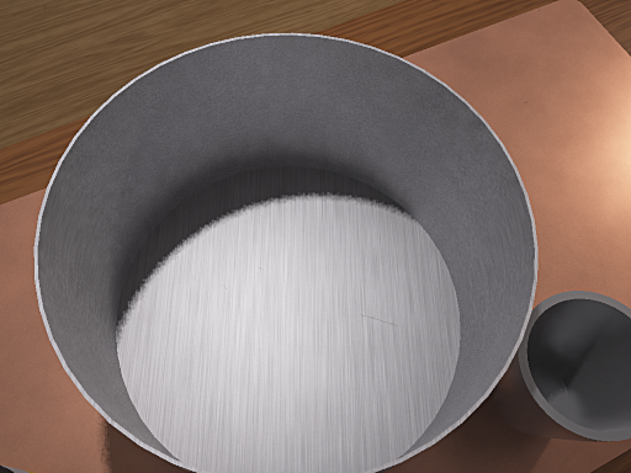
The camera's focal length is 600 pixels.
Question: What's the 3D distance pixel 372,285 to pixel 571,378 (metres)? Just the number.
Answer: 0.10

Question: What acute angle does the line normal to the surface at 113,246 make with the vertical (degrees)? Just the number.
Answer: 90

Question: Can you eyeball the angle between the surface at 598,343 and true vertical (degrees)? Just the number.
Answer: 9

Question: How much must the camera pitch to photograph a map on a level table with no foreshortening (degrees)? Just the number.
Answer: 26

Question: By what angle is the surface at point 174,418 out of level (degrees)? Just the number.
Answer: 0

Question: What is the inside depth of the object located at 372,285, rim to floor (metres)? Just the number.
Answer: 0.10

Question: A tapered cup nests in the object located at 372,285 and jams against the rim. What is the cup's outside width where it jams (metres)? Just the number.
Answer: 0.17

